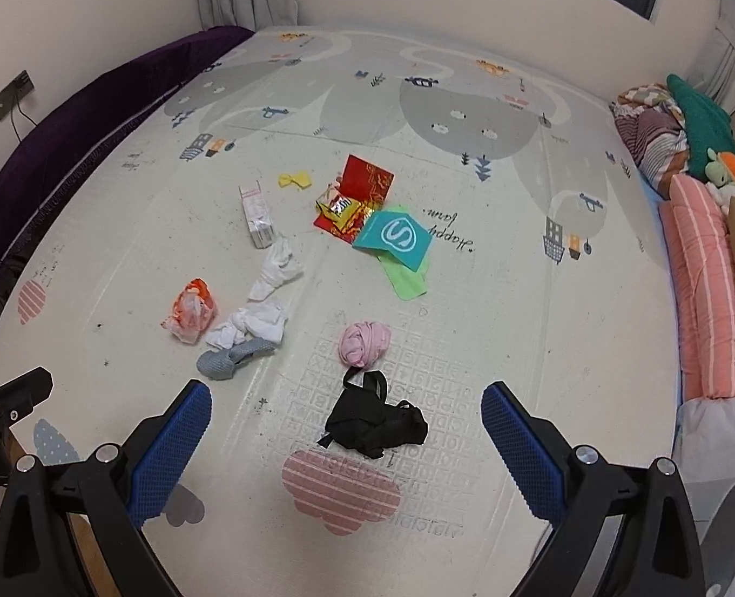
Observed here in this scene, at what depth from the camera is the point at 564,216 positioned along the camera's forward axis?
1.990 ft

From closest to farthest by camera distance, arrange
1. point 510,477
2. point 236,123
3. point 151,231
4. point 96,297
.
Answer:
point 510,477
point 96,297
point 151,231
point 236,123

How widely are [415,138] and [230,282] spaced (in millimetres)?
502

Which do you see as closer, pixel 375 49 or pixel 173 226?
pixel 173 226

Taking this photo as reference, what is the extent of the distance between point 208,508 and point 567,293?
26.74 inches

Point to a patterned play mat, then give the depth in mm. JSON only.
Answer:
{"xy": [508, 290], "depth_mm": 526}

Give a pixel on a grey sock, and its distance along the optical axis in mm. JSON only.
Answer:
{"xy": [233, 358], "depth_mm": 432}

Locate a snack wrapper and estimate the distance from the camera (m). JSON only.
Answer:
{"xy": [341, 209], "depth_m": 0.548}

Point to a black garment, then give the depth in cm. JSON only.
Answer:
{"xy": [376, 422], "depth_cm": 38.0}

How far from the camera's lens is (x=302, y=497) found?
38.1 cm

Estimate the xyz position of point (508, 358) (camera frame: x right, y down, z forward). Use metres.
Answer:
(0.219, 0.092, 0.477)

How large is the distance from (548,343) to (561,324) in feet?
0.156

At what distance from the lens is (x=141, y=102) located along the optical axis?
2.493 feet

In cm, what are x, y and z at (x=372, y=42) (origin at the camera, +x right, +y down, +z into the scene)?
(3.7, -96.0, 97.7)

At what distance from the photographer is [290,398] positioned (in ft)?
1.449

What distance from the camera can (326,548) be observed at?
35.0cm

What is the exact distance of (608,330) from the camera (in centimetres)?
50.1

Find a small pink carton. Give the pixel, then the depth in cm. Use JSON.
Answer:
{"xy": [256, 214], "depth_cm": 51.8}

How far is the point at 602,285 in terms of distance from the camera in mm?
541

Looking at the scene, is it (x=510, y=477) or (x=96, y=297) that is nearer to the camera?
(x=510, y=477)

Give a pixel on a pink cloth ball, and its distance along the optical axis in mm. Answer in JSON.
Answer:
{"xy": [364, 344], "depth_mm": 431}

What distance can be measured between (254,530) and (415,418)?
0.891 feet

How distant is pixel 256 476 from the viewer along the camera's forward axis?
389mm
